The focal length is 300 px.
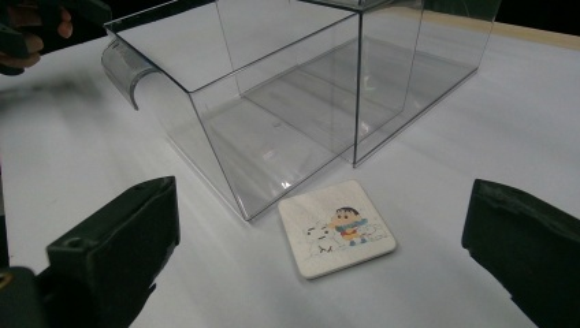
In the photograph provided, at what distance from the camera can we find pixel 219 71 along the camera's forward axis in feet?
0.910

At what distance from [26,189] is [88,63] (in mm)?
261

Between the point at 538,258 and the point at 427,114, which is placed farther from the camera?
the point at 427,114

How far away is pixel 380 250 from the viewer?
16.7 centimetres

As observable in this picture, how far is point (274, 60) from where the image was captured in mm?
136

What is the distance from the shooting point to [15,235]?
214 mm

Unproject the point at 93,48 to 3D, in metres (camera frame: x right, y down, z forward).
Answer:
(-0.316, -0.187, 0.477)

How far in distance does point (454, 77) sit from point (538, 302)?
0.811ft

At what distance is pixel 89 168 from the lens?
10.23 inches

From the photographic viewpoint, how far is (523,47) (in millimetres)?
318

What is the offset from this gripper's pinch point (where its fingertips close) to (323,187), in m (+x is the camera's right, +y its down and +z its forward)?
(0.015, 0.010, 0.093)

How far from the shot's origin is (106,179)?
246 mm

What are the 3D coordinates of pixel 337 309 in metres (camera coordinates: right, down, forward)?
(0.024, 0.075, 0.152)

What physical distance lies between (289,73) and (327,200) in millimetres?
88

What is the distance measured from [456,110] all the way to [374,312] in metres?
0.191

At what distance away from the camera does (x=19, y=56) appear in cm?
25.4

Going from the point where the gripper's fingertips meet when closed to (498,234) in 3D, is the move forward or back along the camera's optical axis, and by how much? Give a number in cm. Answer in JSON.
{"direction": "back", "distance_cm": 3.8}

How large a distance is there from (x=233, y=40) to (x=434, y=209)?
21.4 centimetres

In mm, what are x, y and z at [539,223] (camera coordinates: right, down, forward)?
(54, 13, 64)

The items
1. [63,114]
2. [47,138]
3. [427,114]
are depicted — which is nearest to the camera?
[427,114]

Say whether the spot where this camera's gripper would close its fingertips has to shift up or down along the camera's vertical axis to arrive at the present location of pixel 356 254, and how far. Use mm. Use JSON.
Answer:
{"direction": "down", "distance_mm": 45}

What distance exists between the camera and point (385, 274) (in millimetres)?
162

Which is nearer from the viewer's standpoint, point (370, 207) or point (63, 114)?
point (370, 207)

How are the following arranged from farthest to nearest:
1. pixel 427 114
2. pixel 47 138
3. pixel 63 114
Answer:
pixel 63 114, pixel 47 138, pixel 427 114

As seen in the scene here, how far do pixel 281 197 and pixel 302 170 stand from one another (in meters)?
0.024

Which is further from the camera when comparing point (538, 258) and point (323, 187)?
point (323, 187)

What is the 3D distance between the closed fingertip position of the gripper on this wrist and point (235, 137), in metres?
0.056
